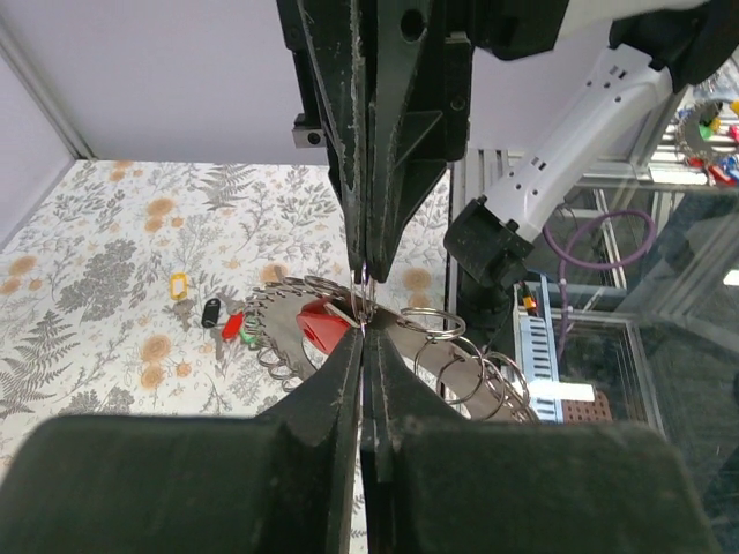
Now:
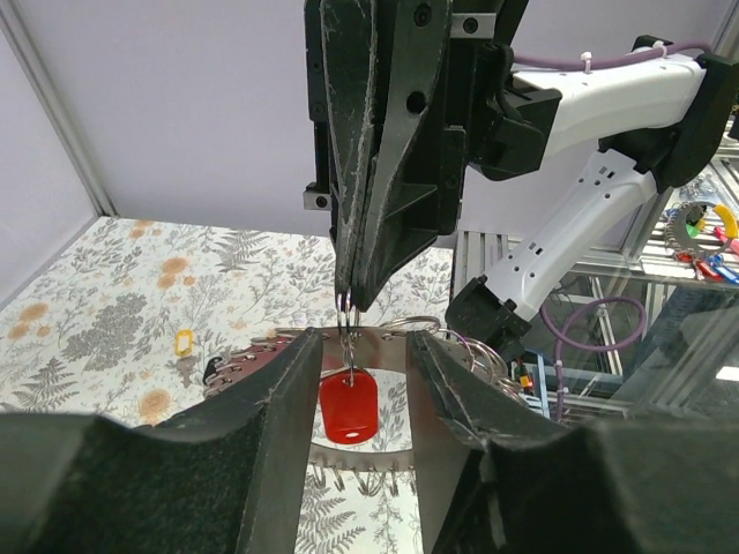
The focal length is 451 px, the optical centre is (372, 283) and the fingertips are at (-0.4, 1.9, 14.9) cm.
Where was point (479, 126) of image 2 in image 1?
[483, 6]
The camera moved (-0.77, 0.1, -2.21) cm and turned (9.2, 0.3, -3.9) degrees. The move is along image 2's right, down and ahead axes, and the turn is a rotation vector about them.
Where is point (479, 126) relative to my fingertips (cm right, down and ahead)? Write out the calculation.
In image 1: (483, 6)
Lens distortion: too large to triangulate
Estimated depth: about 28.6 cm
Right of the camera = (x - centre x) * depth / focal length = (479 - 372) * 28.6 / 451 = 6.8 cm
Down from the camera = (y - centre y) * depth / focal length = (126 - 283) * 28.6 / 451 = -10.0 cm
Offset = (right, down, depth) - fingertips = (6.8, -10.0, 28.6) - (-0.4, 1.9, 14.9) = (7.2, -11.9, 13.7) cm
Between the fingers? no
